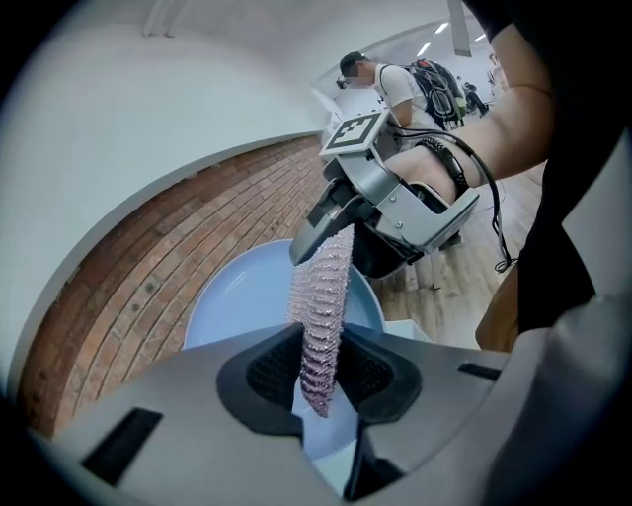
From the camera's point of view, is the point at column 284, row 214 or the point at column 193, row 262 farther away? the point at column 284, row 214
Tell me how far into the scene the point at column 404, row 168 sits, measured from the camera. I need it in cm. 10.9 cm
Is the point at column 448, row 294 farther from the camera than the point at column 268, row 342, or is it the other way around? the point at column 448, row 294
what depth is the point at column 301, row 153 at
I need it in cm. 140.0 cm
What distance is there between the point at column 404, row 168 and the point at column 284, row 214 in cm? 91.9 cm
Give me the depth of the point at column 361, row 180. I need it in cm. 10.6 cm
